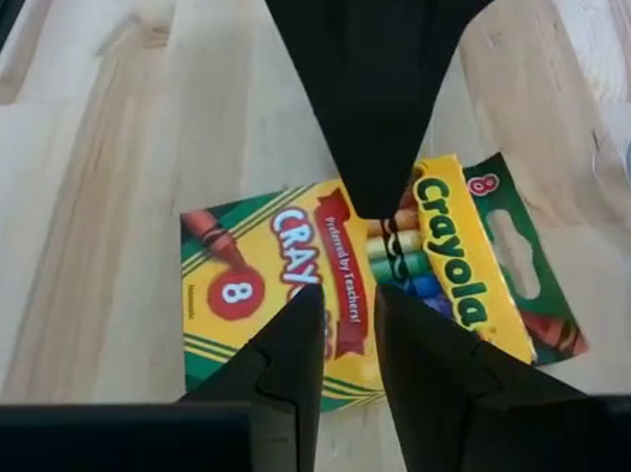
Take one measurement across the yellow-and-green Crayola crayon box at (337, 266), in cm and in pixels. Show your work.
True size ~ 7.5 cm
Edge pixels: (319, 184), (367, 401)
Size in the image = sqrt((367 - 319)**2 + (401 - 184)**2) = 222 px
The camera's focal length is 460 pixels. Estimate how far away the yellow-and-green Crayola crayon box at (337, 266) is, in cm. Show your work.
Distance from the camera = focal length * true size / size in the image = 460 * 7.5 / 222 = 15.5 cm
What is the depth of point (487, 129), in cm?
16.9
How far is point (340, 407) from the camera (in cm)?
13.0
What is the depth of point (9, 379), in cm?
15.1
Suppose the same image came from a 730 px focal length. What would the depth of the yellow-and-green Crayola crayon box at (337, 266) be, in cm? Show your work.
Distance from the camera = focal length * true size / size in the image = 730 * 7.5 / 222 = 24.7 cm
